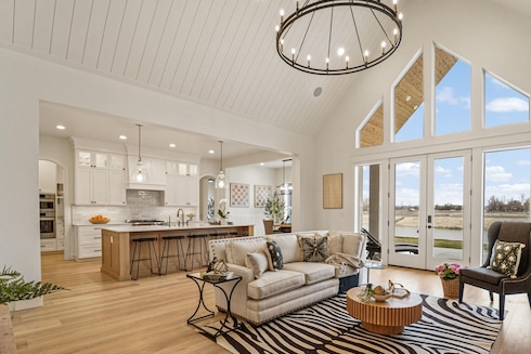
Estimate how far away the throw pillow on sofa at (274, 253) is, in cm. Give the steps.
Endpoints: (271, 240), (279, 269)
Real size: about 38.0 cm
Apparent size = sqrt((279 - 271)^2 + (269 - 240)^2) = 30 px
Focal length: about 310 px
Distance = focal length * real size / apparent size = 310 * 38.0 / 30 = 392.7 cm
